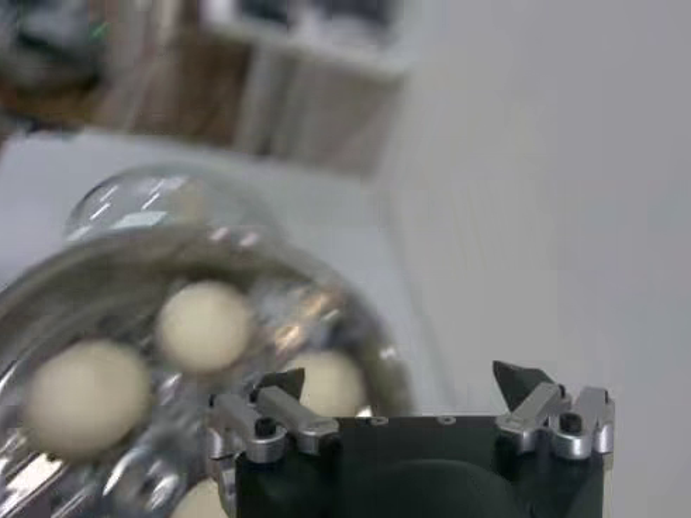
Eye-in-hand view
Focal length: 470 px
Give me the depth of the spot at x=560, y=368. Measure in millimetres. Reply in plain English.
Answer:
The estimated depth of the spot at x=560, y=368 from the camera is 465mm.
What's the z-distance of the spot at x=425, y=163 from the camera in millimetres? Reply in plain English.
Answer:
The spot at x=425, y=163 has a depth from the camera of 763mm.
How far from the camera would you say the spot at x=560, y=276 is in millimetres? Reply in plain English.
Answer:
The distance from the camera to the spot at x=560, y=276 is 478mm.
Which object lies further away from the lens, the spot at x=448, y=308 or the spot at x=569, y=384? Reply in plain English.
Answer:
Of the spot at x=448, y=308 and the spot at x=569, y=384, the more remote from the camera is the spot at x=448, y=308.
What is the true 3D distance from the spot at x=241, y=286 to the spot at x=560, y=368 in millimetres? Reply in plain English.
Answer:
The distance separating the spot at x=241, y=286 and the spot at x=560, y=368 is roughly 335mm.
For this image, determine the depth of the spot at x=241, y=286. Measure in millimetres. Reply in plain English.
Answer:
From the viewpoint of this photo, the spot at x=241, y=286 is 448mm away.
